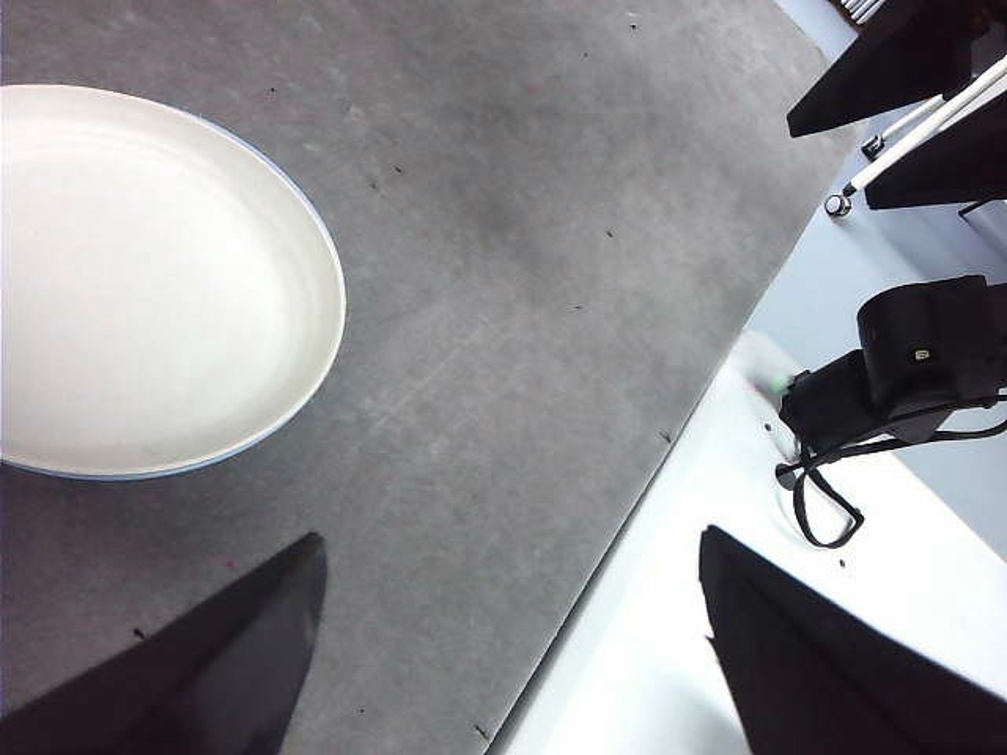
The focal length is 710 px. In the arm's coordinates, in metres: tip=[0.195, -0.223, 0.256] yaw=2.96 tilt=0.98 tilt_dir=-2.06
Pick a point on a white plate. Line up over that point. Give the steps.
White plate: pixel (150, 283)
Where the gripper would land: (291, 711)
Gap right in the image ≈ -0.098 m
Gap up in the image ≈ 0.175 m
Image right, in the arm's axes = (cos(yaw), sin(yaw)) = (cos(2.96), sin(2.96)) = (-0.984, 0.181)
Image up, in the arm's axes = (-sin(yaw), cos(yaw)) = (-0.181, -0.984)
Move = gap right × image right + gap up × image up = -0.098 × (-0.984, 0.181) + 0.175 × (-0.181, -0.984) = (0.065, -0.190) m
New position = tip + move = (0.195, -0.223) + (0.065, -0.190) = (0.260, -0.413) m
Length of the move = √(0.065² + (-0.190)²) = 0.201 m
Already lined up (within 0.02 m)? 0.201 ≥ 0.02, so no
